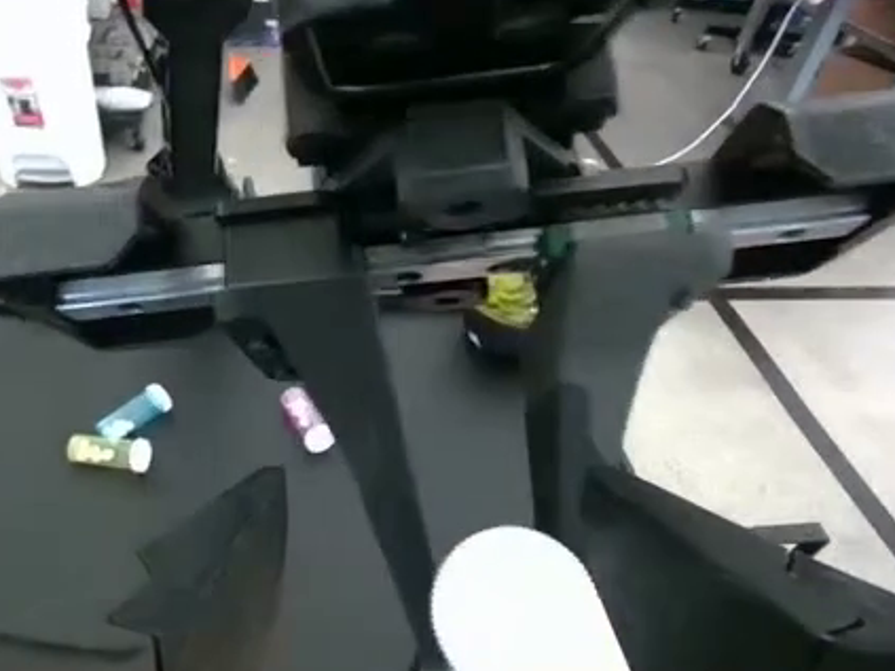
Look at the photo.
Q: Which direction and how far sideways to align the fingertips with the cap at (521, 608)?
A: 0.5 inches to the right.
Q: In the wrist image, what vertical offset does the cap at (521, 608) have from the end effector's pointing axis?
A: 0.6 inches down.
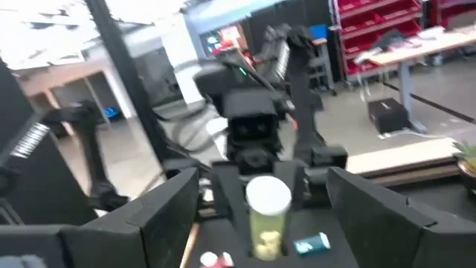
Q: Which direction and how far sideways to align the fingertips with the held yellow bottle?
A: 0.3 inches to the right.
Q: In the wrist image, what vertical offset does the held yellow bottle have from the end effector's pointing axis?
A: 1.8 inches down.
